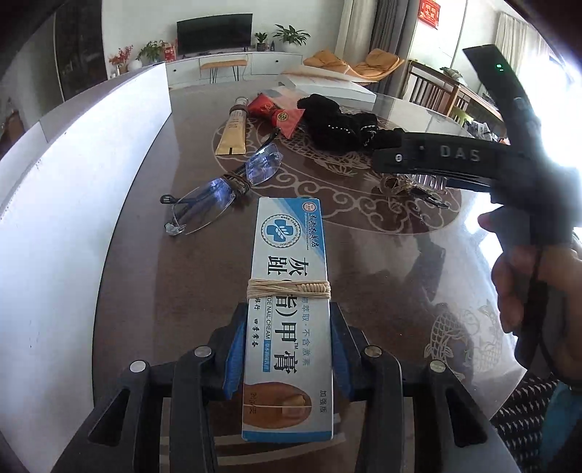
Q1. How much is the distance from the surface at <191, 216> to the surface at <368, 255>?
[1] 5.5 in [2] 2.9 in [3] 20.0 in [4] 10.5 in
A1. 1

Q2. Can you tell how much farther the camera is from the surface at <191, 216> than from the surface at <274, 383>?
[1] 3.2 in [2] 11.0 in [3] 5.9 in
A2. 1

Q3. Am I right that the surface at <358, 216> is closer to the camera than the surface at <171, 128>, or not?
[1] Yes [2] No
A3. 1

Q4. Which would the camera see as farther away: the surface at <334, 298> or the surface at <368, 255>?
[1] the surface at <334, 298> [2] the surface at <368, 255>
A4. 2

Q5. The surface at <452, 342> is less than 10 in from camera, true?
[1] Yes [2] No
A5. 1

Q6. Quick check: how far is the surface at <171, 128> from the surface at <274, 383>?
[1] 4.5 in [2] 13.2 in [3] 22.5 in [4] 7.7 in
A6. 2

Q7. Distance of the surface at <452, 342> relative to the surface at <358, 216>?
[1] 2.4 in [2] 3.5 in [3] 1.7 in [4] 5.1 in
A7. 4

